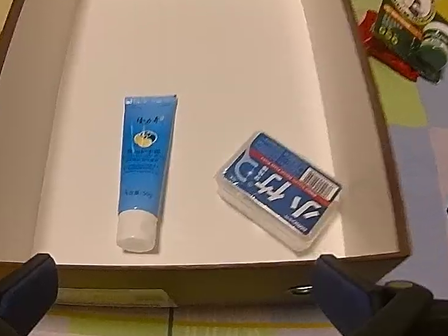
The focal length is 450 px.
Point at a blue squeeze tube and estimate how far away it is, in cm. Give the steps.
Location: (146, 129)
Endpoints: (121, 171), (165, 174)
Size in pixels = √((165 − 121)² + (174 − 171)²) = 44 px
Real size ≈ 3.5 cm
Depth = focal length × real size / size in pixels = 450 × 3.5 / 44 = 35.8 cm
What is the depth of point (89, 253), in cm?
34.1
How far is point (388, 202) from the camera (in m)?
0.228
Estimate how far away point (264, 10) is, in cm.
44.8
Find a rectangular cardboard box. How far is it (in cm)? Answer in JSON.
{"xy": [214, 0], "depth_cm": 45.9}
